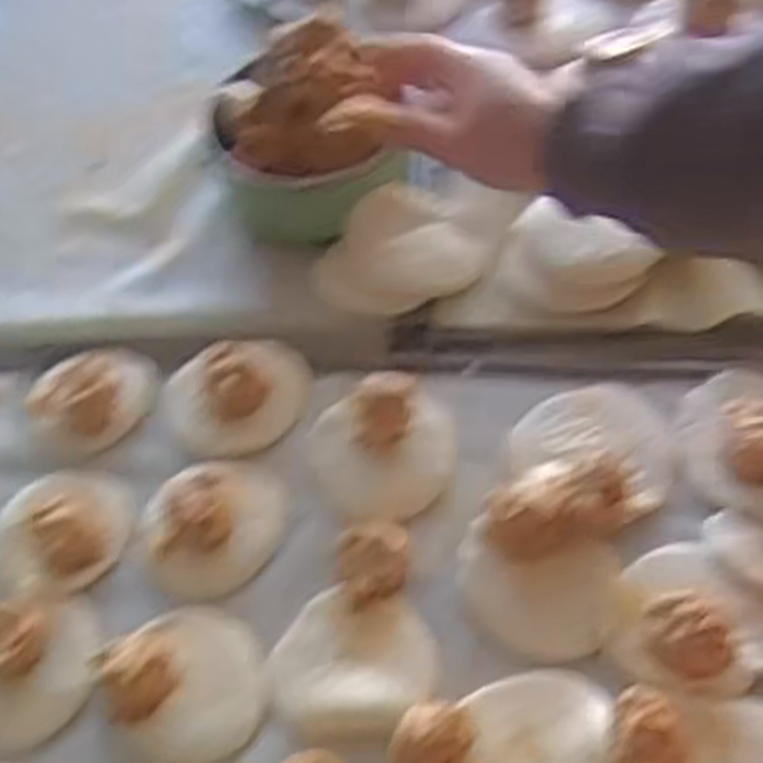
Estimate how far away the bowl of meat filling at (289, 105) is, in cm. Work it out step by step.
Edges: (258, 56), (341, 235)
Actual span ≈ 13.5 cm
Span in pixels = √((341 - 258)² + (235 - 56)²) = 197 px
Focal length ≈ 1090 px
Distance = focal length × actual span / span in pixels = 1090 × 13.5 / 197 = 74.7 cm
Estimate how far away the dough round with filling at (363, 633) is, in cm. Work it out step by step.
Edges: (355, 526), (355, 738)
Actual span ≈ 11.6 cm
Span in pixels = 738 - 526 = 212 px
Distance = focal length × actual span / span in pixels = 1090 × 11.6 / 212 = 59.6 cm
